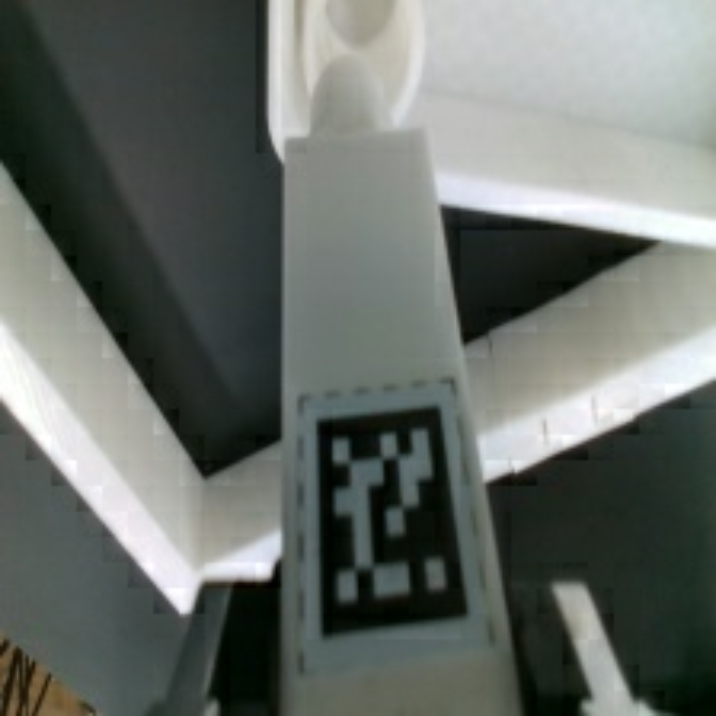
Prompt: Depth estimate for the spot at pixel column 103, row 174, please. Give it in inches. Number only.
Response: 7.2

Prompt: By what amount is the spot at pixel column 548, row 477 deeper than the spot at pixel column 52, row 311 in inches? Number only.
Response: 3.5

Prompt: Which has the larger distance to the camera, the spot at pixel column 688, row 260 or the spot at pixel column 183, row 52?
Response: spot at pixel column 688, row 260

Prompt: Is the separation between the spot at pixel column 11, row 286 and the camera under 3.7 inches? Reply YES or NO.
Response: NO.

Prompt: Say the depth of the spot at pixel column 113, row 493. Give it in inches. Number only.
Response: 8.5

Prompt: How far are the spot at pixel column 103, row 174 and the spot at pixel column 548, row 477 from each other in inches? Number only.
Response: 9.1

